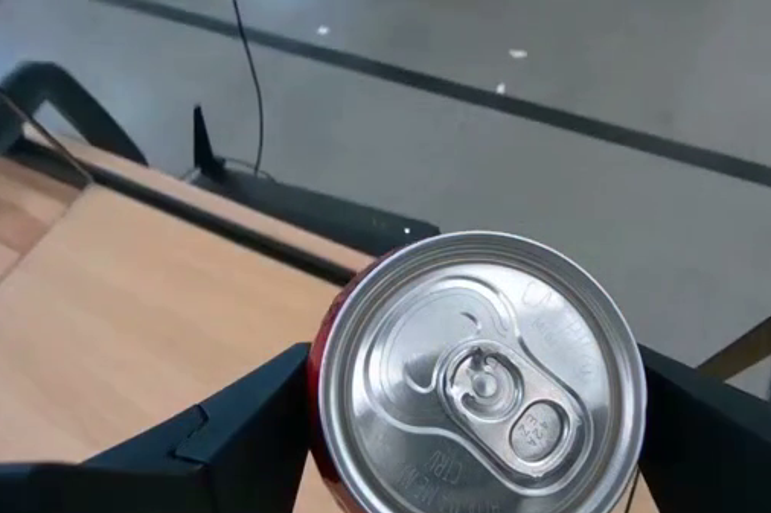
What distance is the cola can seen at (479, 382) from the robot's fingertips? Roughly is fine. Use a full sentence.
The gap from the gripper tips to the cola can seen at (479, 382) is around 2cm.
